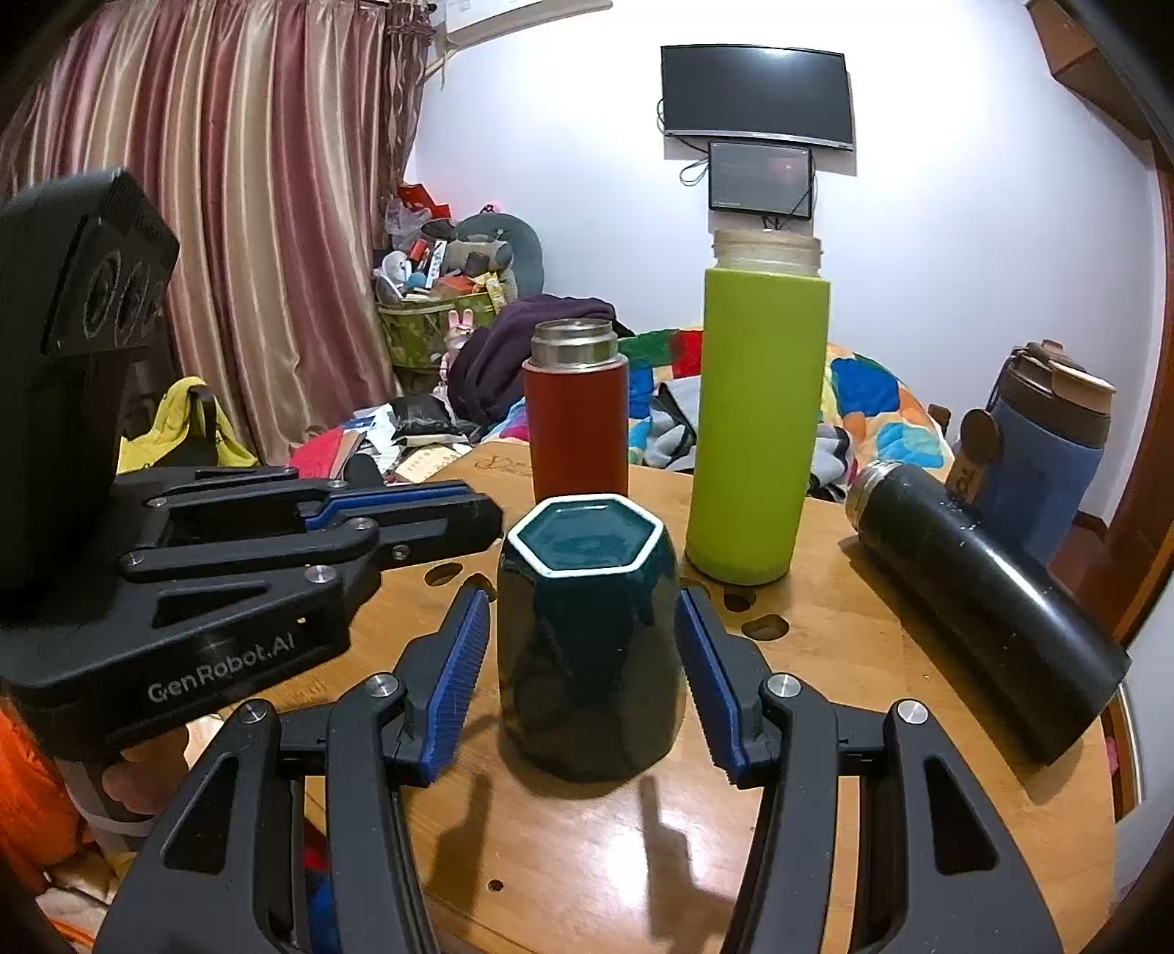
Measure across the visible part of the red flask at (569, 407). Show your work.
Physical size ~ 5.8 cm
Edges: (526, 411), (627, 404)
Size in pixels = sqrt((627 - 526)**2 + (411 - 404)**2) = 101 px
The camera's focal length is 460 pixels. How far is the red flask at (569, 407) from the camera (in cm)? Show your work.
Depth = focal length * physical size / size in pixels = 460 * 5.8 / 101 = 26.4 cm
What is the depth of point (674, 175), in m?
1.50
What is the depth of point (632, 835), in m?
0.12
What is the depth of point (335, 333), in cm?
168.9
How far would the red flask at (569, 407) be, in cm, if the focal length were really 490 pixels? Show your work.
Depth = focal length * physical size / size in pixels = 490 * 5.8 / 101 = 28.1 cm
